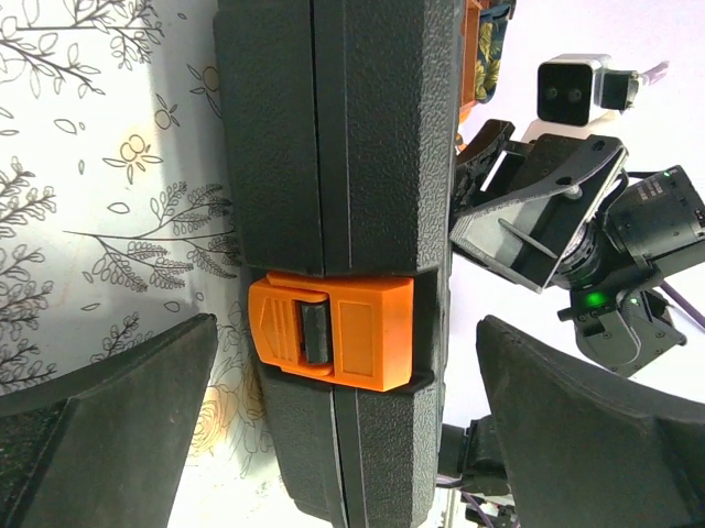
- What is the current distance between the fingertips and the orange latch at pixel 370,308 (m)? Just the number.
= 0.027
